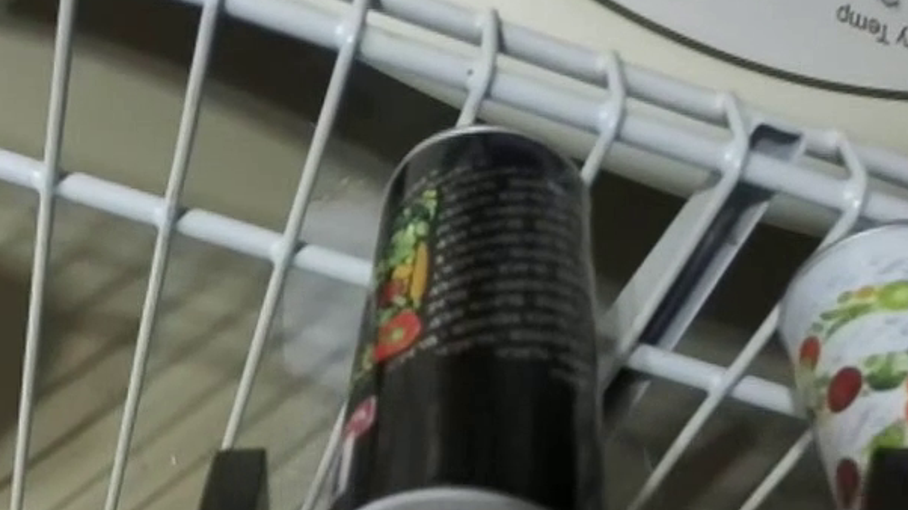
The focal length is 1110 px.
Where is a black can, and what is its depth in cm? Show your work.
Pixel: (477, 368)
Edges: (347, 400), (601, 400)
Span in pixels = 601 - 347 = 254 px
True span ~ 3.8 cm
Distance from the camera = focal length * true span / span in pixels = 1110 * 3.8 / 254 = 16.6 cm
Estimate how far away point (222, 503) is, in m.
0.14
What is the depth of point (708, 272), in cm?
22.8
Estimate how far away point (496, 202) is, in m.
0.18
